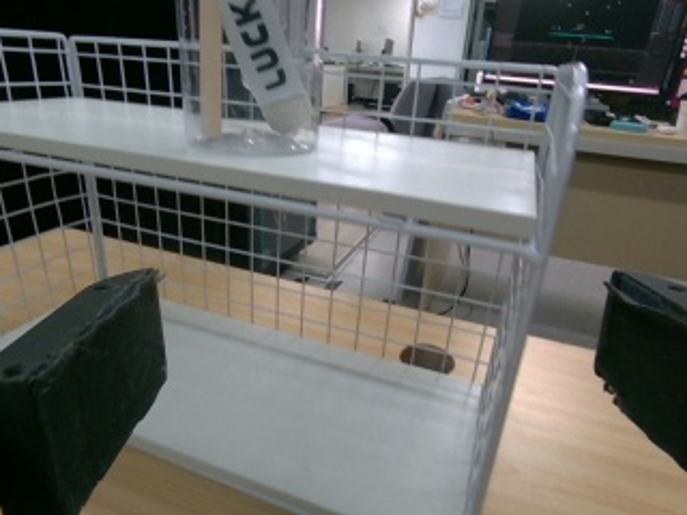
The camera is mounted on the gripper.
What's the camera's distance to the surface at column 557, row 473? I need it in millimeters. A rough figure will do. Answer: 312 mm
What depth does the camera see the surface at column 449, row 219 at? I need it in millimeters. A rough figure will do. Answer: 179 mm
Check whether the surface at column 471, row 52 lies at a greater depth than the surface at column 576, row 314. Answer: yes
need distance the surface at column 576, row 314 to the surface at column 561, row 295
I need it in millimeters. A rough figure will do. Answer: 161 mm
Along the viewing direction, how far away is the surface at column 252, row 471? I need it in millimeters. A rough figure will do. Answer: 285 mm
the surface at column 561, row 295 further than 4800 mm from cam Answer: no
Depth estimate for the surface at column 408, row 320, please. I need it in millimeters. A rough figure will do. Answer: 473 mm
